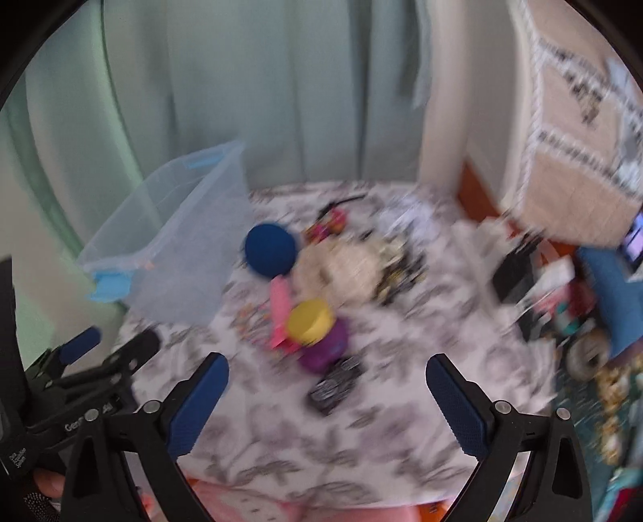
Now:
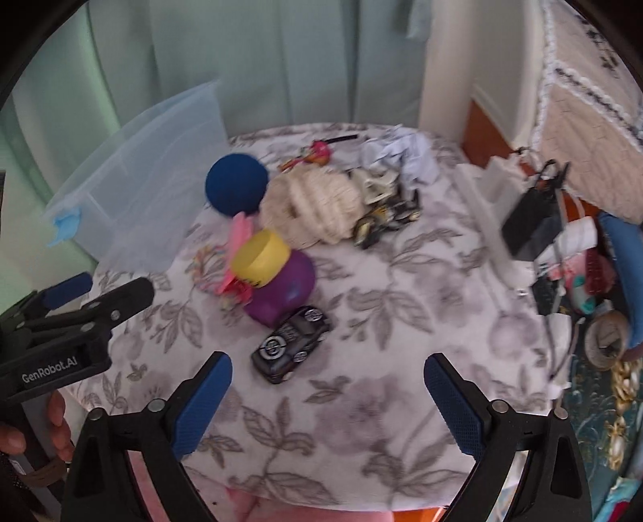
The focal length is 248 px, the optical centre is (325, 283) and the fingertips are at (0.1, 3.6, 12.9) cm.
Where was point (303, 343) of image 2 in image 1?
[345, 385]
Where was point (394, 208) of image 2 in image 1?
[405, 271]
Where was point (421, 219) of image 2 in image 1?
[427, 276]
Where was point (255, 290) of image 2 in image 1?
[306, 348]
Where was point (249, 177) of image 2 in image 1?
[284, 245]
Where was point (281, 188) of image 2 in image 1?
[313, 258]
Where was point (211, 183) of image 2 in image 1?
[251, 250]
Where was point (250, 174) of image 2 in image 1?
[284, 243]
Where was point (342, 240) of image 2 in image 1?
[366, 301]
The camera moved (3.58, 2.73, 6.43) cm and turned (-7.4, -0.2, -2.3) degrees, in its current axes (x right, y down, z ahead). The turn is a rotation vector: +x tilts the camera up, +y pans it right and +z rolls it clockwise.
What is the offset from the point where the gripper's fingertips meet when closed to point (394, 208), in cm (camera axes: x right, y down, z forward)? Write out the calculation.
Match in image 1: (405, 271)
Lens distortion: too large to triangulate
Estimated depth ≈ 24.6 cm
Right of the camera ≈ 7.2 cm
Down from the camera ≈ -7.9 cm
From the fingertips = (right, down, depth) - fingertips = (7.2, -7.9, 24.6) - (0.1, 3.6, 12.9) = (7.1, -11.5, 11.7) cm
Between the fingers? no
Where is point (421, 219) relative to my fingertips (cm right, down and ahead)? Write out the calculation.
Match in image 1: (427, 276)
Lens distortion: too large to triangulate
Estimated depth ≈ 26.5 cm
Right of the camera ≈ 11.1 cm
Down from the camera ≈ -7.4 cm
From the fingertips = (right, down, depth) - fingertips = (11.1, -7.4, 26.5) - (0.1, 3.6, 12.9) = (11.0, -11.0, 13.6) cm
Between the fingers? no
